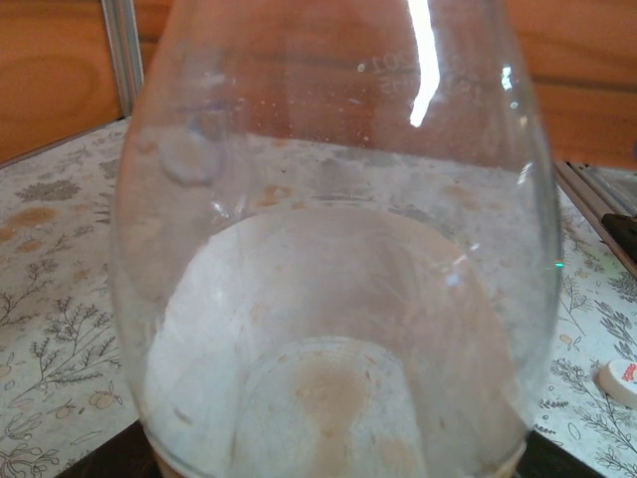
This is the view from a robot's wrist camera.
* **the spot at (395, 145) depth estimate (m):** 0.300
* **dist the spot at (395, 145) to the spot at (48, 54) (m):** 0.558
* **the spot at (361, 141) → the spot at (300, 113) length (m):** 0.052
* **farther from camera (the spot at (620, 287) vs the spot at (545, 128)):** spot at (545, 128)
